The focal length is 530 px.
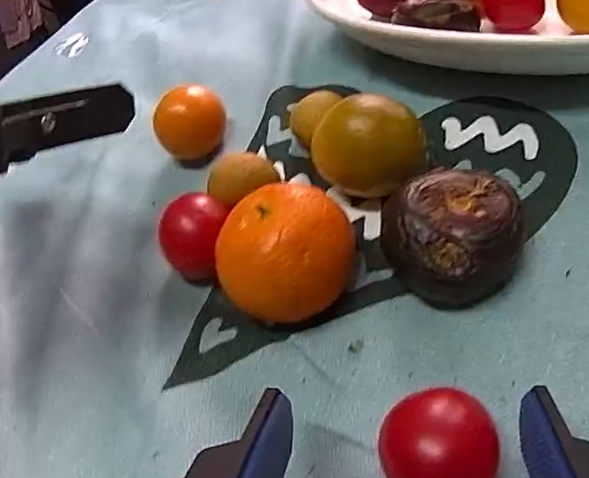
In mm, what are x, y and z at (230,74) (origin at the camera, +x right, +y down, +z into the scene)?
(-40, -94, 292)

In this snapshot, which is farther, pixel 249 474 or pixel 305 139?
pixel 305 139

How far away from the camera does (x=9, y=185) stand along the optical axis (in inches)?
12.12

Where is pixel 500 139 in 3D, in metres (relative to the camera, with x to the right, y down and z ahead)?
(0.079, -0.040, 0.191)

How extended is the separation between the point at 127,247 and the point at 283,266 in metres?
0.100

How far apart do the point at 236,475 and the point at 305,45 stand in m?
0.250

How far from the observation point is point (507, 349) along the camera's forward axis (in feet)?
0.444

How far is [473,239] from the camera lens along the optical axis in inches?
5.51

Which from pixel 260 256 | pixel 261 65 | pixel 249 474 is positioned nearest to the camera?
pixel 249 474

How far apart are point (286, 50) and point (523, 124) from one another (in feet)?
0.478

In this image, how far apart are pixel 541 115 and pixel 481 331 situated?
10.6cm

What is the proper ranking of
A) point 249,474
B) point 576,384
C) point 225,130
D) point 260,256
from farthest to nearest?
point 225,130
point 260,256
point 576,384
point 249,474

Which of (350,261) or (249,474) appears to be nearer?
(249,474)

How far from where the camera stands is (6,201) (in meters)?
0.296

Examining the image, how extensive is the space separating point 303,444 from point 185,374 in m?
0.048

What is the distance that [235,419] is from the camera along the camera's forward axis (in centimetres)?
14.8

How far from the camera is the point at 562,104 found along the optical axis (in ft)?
0.647

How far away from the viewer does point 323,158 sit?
18.6 centimetres

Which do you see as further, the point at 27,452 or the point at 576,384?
the point at 27,452

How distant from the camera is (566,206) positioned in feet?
0.526

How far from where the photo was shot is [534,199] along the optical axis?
6.59 inches

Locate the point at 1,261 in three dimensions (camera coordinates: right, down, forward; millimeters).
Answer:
(-159, 9, 250)

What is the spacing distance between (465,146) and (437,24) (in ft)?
0.212
